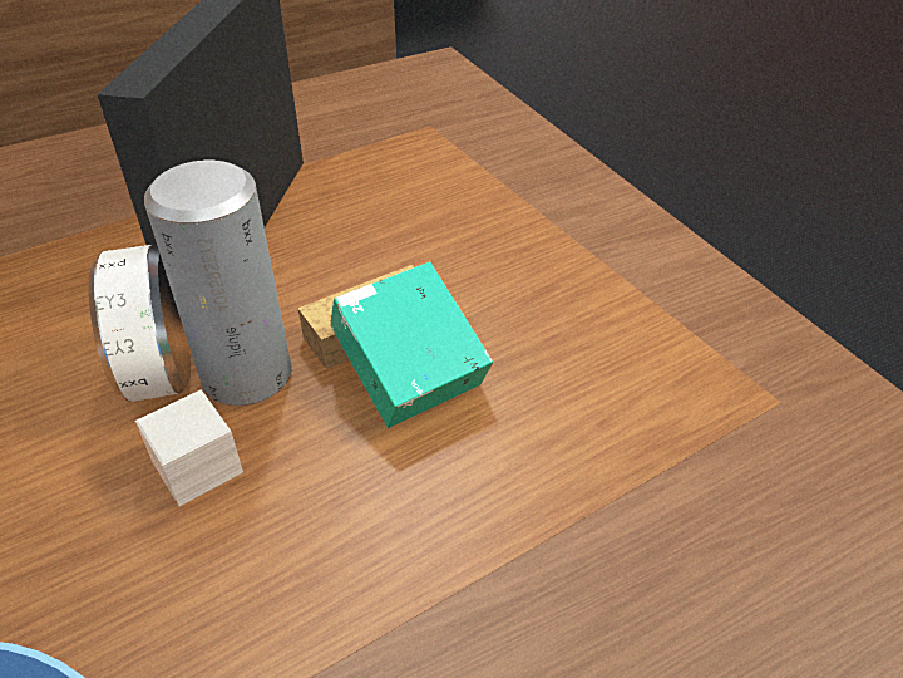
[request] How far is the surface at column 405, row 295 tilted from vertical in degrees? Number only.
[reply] 68
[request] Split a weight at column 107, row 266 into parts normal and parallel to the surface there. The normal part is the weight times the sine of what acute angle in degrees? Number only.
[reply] 89
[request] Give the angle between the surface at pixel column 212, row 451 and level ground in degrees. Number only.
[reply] 90
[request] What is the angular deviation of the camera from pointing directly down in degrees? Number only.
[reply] 47
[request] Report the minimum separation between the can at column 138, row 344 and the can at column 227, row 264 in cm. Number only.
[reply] 0.6
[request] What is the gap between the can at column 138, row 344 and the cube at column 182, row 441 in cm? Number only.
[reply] 1.6
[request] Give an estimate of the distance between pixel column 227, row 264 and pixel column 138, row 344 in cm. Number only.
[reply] 6.8
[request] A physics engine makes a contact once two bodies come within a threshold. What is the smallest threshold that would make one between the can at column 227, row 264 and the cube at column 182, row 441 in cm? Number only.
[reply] 1.7
